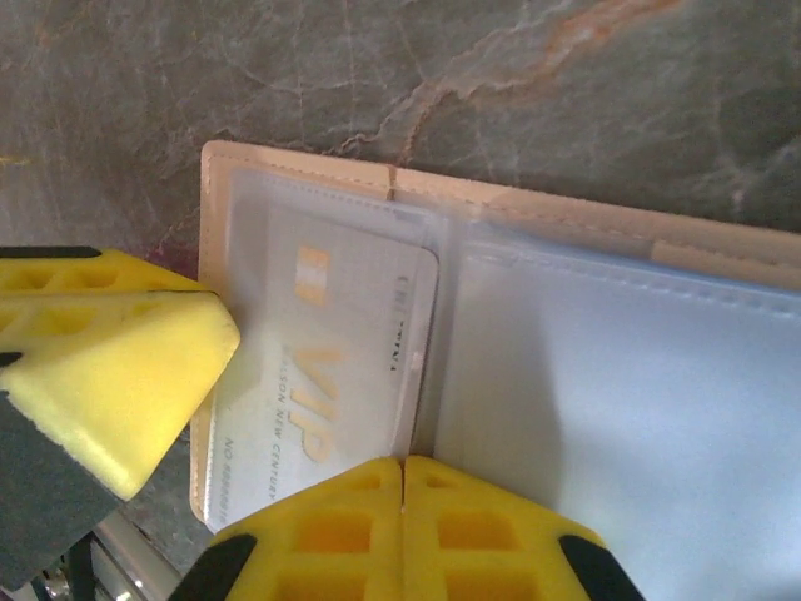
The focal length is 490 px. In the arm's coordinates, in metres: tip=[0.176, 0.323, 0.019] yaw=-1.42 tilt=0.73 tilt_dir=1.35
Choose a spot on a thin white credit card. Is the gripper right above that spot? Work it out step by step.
Thin white credit card: at (318, 391)
Spot straight below the gripper: (407, 480)
Gap right in the picture ≈ -0.021 m
Gap up in the picture ≈ 0.013 m
Picture right, in the arm's axes = (cos(yaw), sin(yaw)) = (cos(-1.42), sin(-1.42)) = (0.150, -0.989)
Picture up, in the arm's axes = (-sin(yaw), cos(yaw)) = (0.989, 0.150)
Move = gap right · picture right + gap up · picture up = -0.021 · (0.150, -0.989) + 0.013 · (0.989, 0.150) = (0.010, 0.023) m
Goal = tip + move = (0.176, 0.323) + (0.010, 0.023) = (0.186, 0.346) m
Distance to move = √(0.010² + 0.023²) = 0.025 m
Lined up (within 0.02 m)? 0.025 ≥ 0.02, so no
